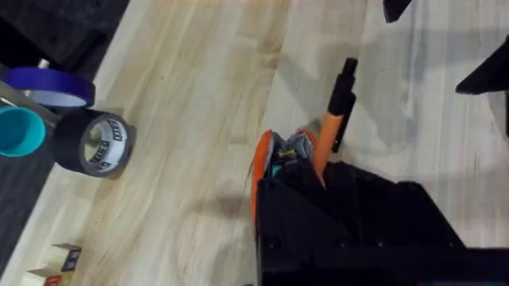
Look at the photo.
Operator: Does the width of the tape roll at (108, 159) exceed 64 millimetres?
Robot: yes
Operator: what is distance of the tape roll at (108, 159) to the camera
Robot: approximately 44.5 centimetres
